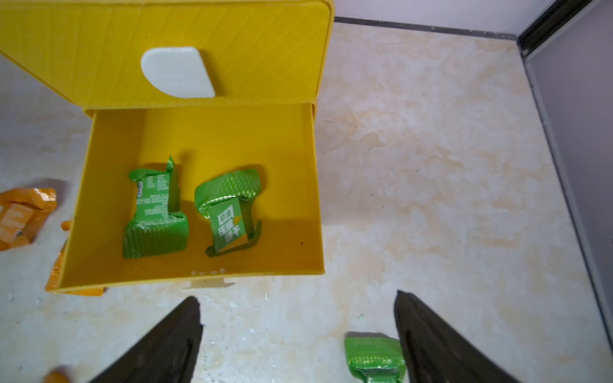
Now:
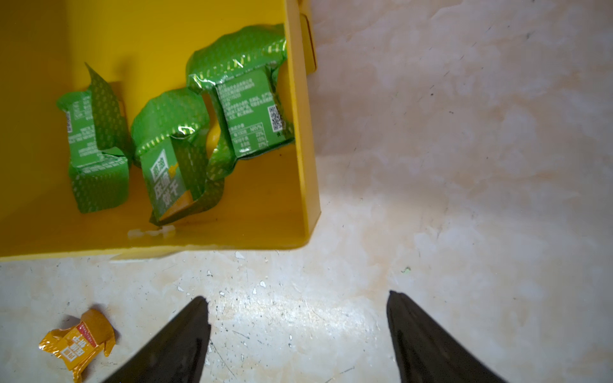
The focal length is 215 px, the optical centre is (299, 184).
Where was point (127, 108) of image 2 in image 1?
[183, 182]
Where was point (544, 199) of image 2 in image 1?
[435, 263]
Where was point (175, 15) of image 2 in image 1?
[229, 134]
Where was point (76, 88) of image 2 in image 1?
[141, 164]
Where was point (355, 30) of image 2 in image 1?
[327, 149]
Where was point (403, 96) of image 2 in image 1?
[356, 193]
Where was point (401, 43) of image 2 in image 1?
[354, 162]
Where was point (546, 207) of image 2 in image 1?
[436, 268]
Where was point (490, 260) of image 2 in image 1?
hidden
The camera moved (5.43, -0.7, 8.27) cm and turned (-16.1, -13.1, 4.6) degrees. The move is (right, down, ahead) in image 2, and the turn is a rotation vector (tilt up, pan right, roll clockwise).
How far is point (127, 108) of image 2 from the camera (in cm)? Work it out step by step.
In image 1: (183, 182)
Lens distortion: small
With the camera's turn undone = (183, 182) rotated by (16.1, 13.1, -4.6) degrees = (236, 130)
Disparity in x = 236 - 127 = 109 px
Pixels from centre = 236 - 299 = -63 px
Depth = (focal length * move right - pixels from centre * move ahead) / disparity = (215 * 5.43 - (-63) * 8.27) / 109 = (1167.45 - (-521.01)) / 109 = 1688.46 / 109 = 15.5 cm
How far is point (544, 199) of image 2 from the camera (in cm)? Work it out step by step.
In image 1: (435, 263)
Lens distortion: small
With the camera's turn undone = (435, 263) rotated by (16.1, 13.1, -4.6) degrees = (510, 193)
Disparity in x = 510 - 544 = -34 px
Pixels from centre = 510 - 299 = 211 px
Depth = (focal length * move right - pixels from centre * move ahead) / disparity = (215 * 5.43 - 211 * 8.27) / (-34) = (1167.45 - 1744.97) / (-34) = -577.52 / (-34) = 17.0 cm
